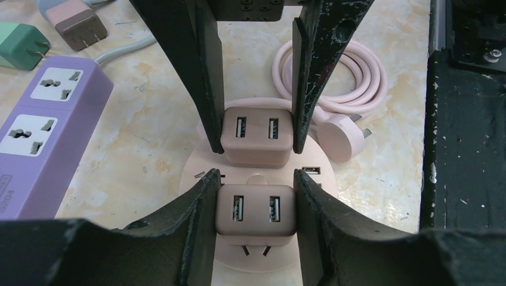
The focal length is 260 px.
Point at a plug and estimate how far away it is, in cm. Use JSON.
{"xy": [25, 46], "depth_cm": 25.1}
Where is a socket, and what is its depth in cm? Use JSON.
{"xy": [51, 122], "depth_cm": 20.1}
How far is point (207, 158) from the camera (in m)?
0.182
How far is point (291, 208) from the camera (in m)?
0.125
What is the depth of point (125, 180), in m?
0.210
